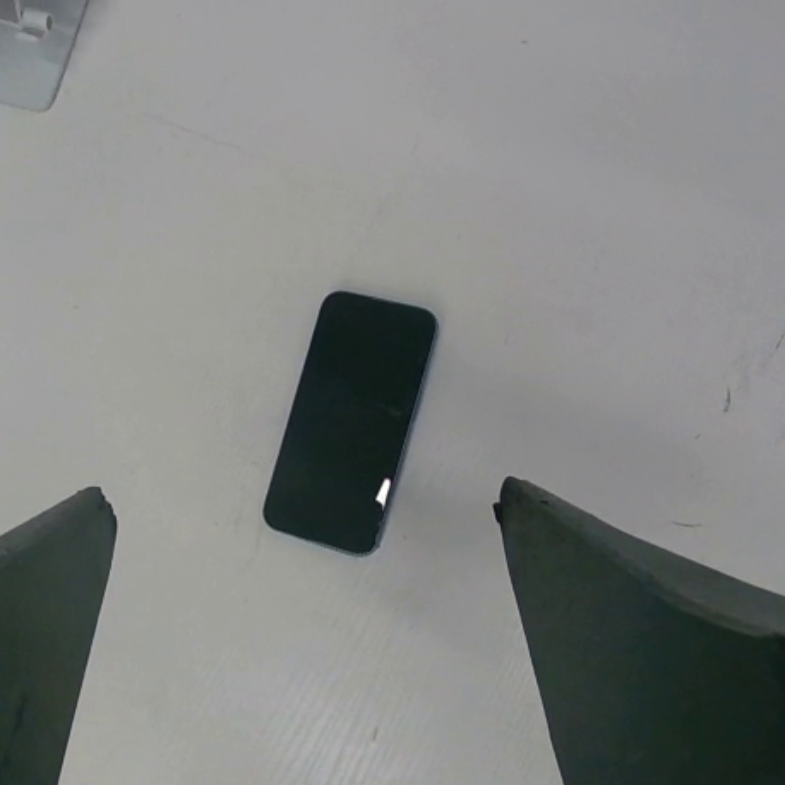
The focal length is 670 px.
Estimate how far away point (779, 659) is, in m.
0.061
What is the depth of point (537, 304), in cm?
37.5
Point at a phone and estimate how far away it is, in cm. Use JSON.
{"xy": [357, 395], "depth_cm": 38.6}
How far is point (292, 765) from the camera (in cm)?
37.3
